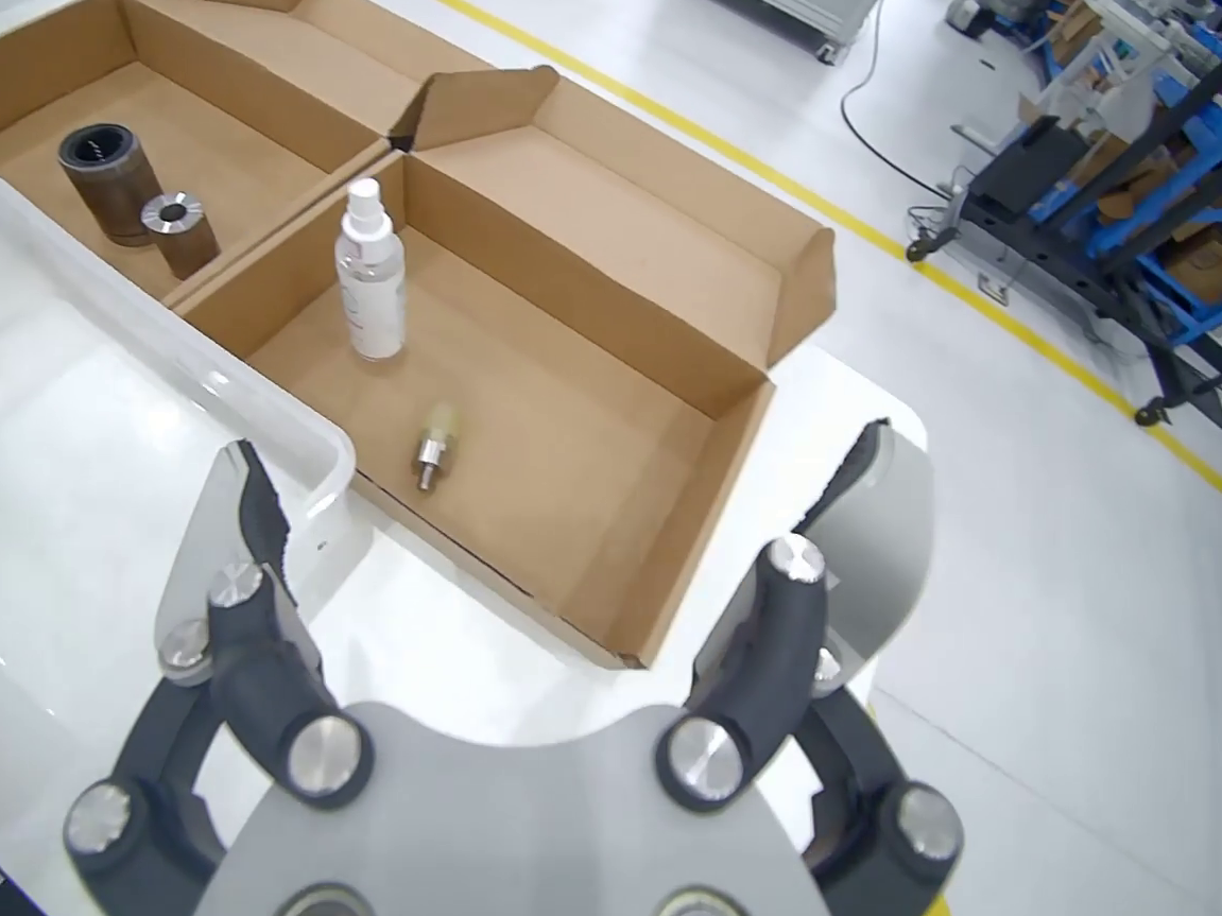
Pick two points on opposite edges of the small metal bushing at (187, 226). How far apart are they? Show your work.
True span ≈ 3.8 cm
Endpoints: (157, 246), (205, 216)
Span in the image = √((205 − 157)² + (246 − 216)²) = 57 px
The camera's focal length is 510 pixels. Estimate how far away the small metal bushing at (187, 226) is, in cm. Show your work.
Depth = focal length × true span / span in the image = 510 × 3.8 / 57 = 34.0 cm
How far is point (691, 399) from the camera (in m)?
0.401
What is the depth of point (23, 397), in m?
0.308
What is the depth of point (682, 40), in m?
1.973
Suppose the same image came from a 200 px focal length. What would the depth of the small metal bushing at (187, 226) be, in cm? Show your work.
Depth = focal length × true span / span in the image = 200 × 3.8 / 57 = 13.3 cm
